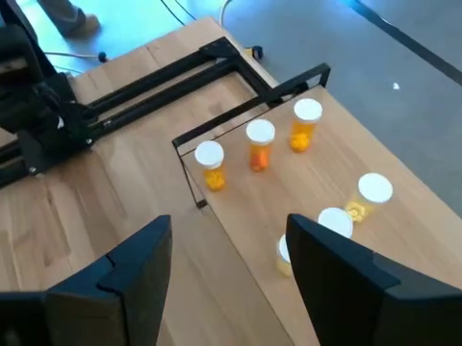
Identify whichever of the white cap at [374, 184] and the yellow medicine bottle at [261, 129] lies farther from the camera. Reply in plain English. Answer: Depth comparison of the white cap at [374, 184] and the yellow medicine bottle at [261, 129]: the farther is the yellow medicine bottle.
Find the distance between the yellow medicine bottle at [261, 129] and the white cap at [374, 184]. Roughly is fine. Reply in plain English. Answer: The 3D distance between the yellow medicine bottle at [261, 129] and the white cap at [374, 184] comes to 0.11 m.
